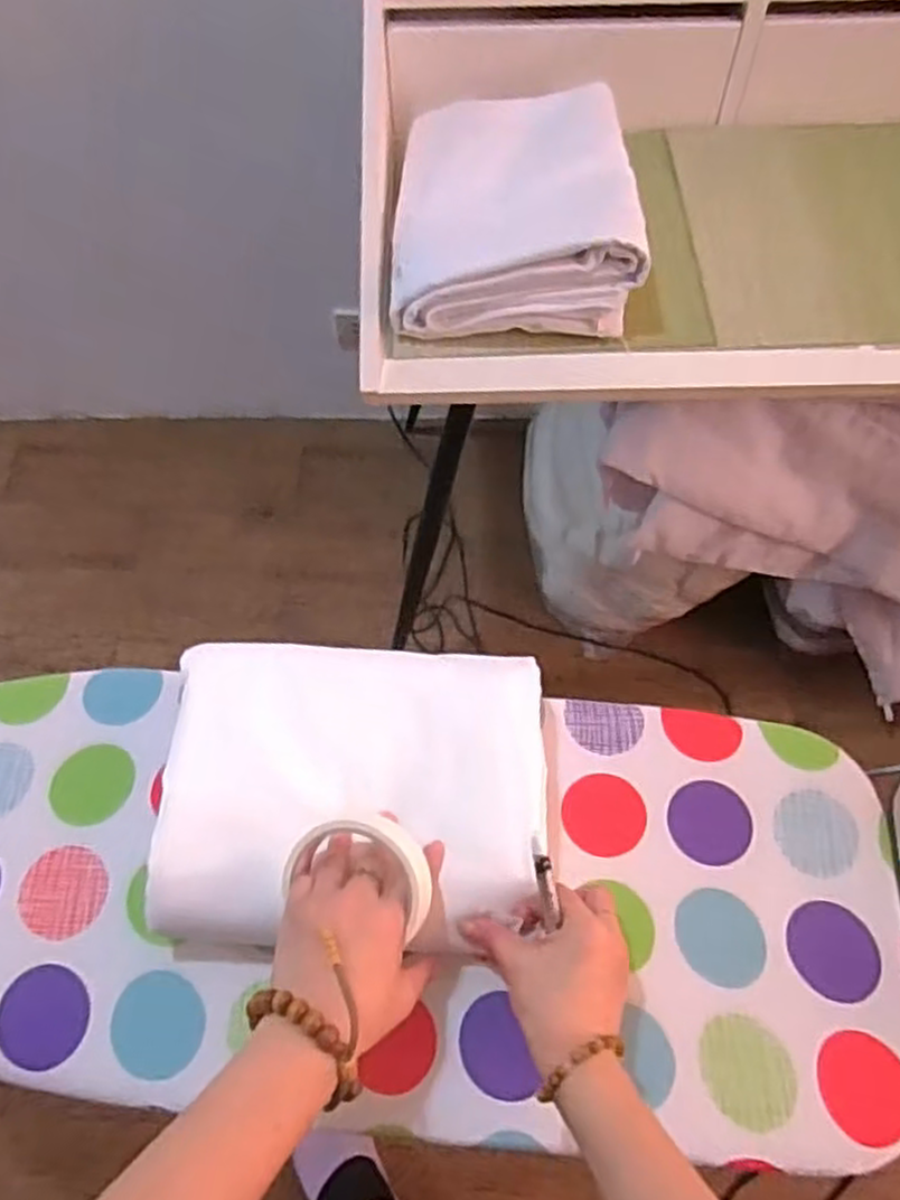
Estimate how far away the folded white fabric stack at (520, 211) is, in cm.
80.8
